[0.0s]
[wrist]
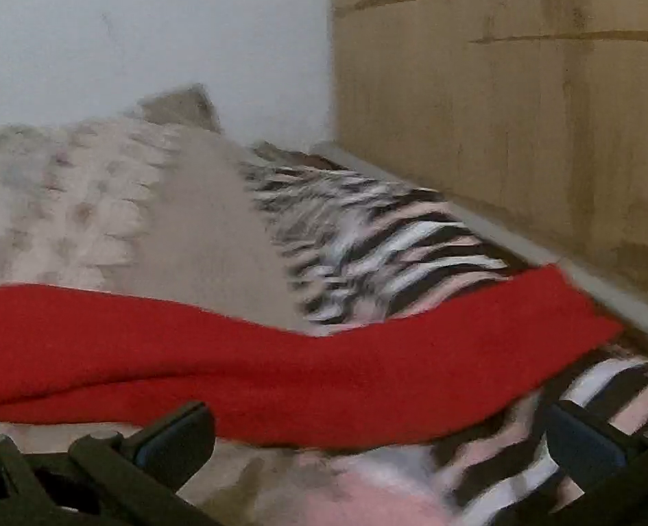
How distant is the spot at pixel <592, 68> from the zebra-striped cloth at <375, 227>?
About 31.1 centimeters
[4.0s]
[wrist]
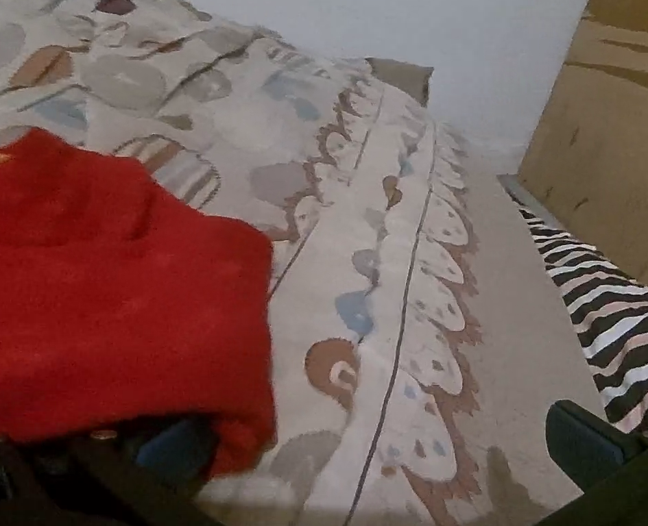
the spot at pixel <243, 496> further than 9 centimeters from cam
Yep
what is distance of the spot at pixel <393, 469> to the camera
About 16.7 centimeters
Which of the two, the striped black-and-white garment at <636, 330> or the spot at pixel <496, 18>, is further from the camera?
The spot at pixel <496, 18>
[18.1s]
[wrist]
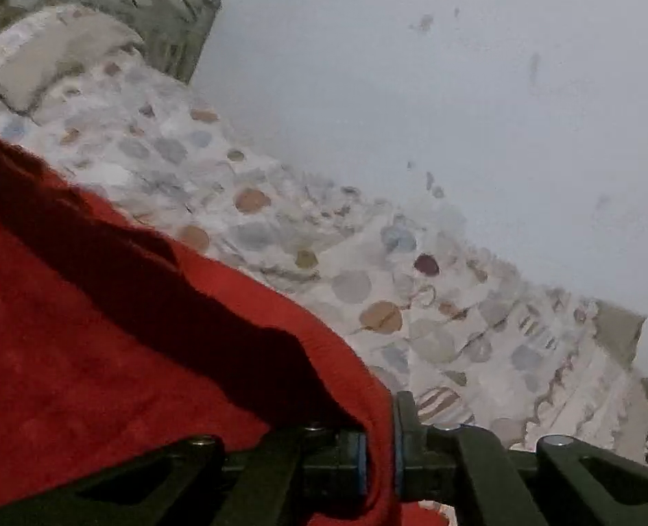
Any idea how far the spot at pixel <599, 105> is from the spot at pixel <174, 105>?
About 118.0 centimeters
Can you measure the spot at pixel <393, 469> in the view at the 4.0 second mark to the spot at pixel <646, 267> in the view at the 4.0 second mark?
About 75.9 centimeters
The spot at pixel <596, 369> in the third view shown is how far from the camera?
About 74.8 centimeters
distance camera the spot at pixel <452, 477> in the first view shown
About 20.2 centimeters
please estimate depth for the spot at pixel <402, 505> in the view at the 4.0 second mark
About 15.3 centimeters
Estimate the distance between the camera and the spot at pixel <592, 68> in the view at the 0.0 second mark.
About 47.6 centimeters
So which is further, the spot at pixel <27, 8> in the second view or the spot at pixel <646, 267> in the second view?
The spot at pixel <646, 267> in the second view
